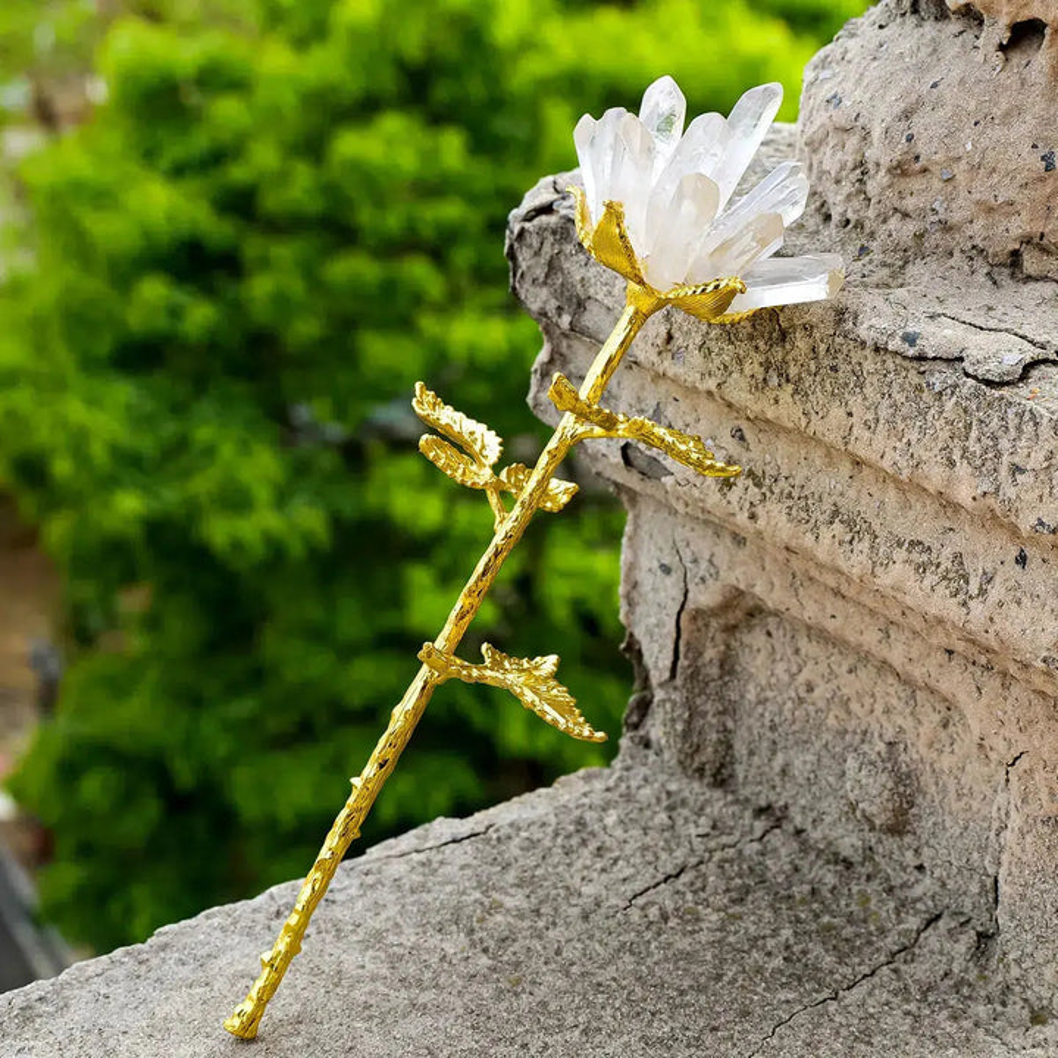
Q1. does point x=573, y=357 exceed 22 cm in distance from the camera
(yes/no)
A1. Yes.

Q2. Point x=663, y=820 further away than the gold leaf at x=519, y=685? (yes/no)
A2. Yes.

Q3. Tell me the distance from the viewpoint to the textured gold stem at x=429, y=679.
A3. 46.4 cm.

